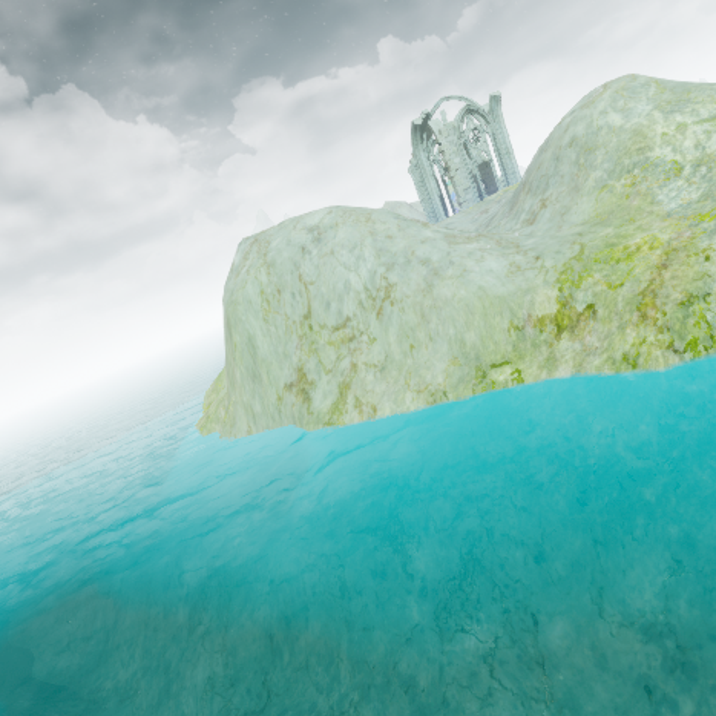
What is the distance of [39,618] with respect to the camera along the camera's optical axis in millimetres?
23730

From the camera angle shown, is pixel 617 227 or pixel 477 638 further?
pixel 617 227

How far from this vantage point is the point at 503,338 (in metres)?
16.7

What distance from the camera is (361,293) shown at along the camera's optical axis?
2036 cm

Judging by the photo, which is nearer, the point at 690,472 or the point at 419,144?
the point at 690,472

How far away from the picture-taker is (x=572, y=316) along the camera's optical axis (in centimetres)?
1548

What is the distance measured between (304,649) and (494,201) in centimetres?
2792

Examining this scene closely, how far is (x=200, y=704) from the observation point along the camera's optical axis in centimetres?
1538

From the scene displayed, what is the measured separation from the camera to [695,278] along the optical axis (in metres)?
13.2

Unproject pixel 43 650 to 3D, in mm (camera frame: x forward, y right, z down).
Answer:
(22370, -15072, 14063)

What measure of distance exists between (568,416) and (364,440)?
6.99 meters

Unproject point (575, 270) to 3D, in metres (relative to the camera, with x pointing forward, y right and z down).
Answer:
(16.00, 6.96, -2.74)

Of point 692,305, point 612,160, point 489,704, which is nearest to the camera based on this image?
point 489,704

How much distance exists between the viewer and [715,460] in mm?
11216

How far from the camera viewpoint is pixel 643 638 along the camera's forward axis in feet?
34.3

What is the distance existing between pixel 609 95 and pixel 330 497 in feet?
62.0

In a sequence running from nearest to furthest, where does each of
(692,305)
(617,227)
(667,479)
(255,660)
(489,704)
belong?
(489,704)
(667,479)
(692,305)
(255,660)
(617,227)

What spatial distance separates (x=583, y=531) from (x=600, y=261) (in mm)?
8323

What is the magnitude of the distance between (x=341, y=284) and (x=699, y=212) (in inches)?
486

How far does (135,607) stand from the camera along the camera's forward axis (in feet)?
67.1

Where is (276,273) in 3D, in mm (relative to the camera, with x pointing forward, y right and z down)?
(22859, -3733, -3795)

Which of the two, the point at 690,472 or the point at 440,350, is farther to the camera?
the point at 440,350

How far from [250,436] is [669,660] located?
17878 mm
